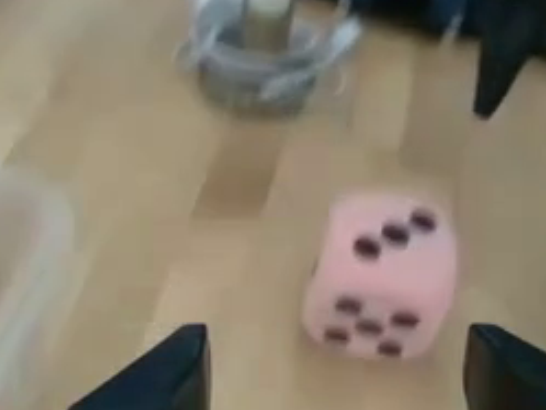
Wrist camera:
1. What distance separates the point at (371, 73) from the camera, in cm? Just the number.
65
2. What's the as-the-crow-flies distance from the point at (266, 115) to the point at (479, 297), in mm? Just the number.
222
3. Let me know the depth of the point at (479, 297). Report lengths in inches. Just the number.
20
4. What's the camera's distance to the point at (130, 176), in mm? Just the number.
520
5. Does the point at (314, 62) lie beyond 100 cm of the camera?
no
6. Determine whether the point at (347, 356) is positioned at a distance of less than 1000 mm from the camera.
yes
